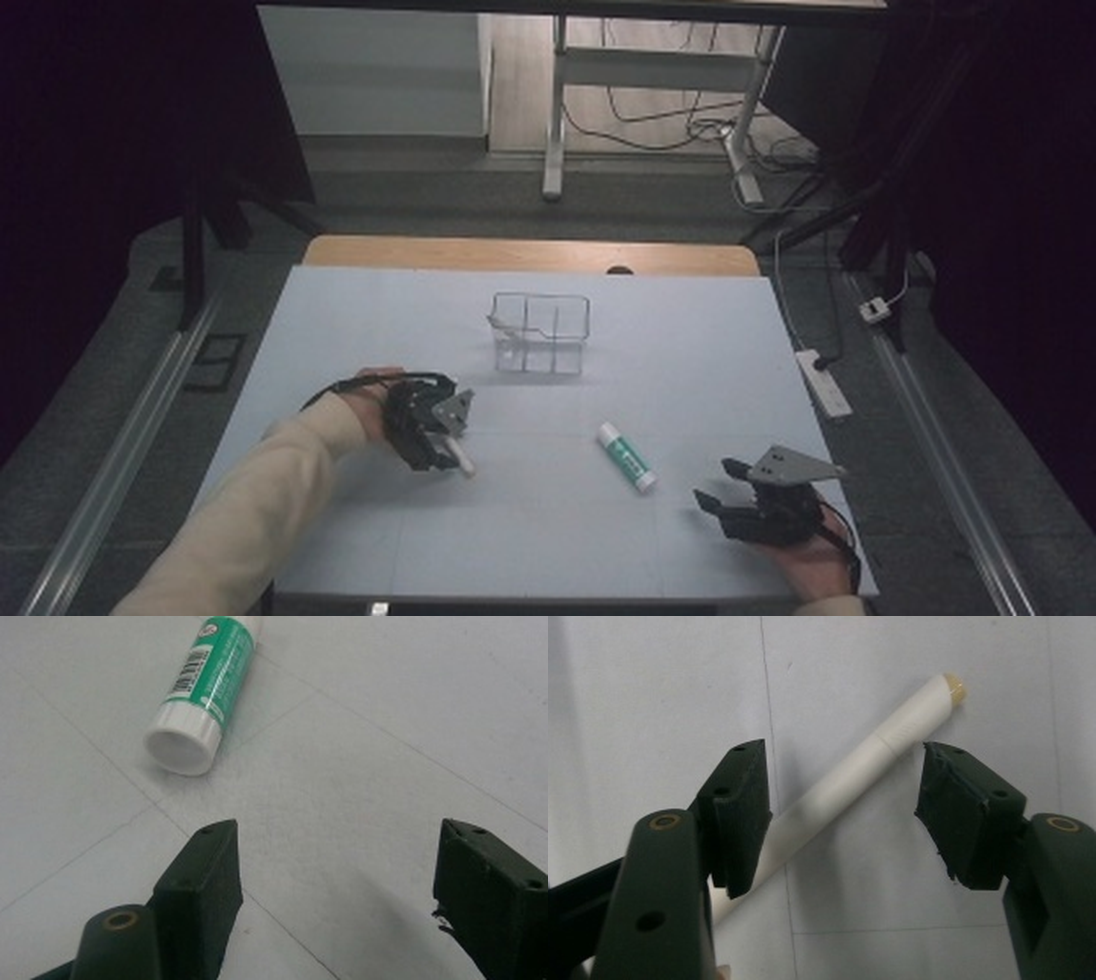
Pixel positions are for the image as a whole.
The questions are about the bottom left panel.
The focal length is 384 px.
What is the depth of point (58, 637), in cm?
19.8
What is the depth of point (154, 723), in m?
0.133
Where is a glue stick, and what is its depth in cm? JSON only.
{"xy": [207, 695], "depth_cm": 14.1}
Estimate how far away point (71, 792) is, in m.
0.145
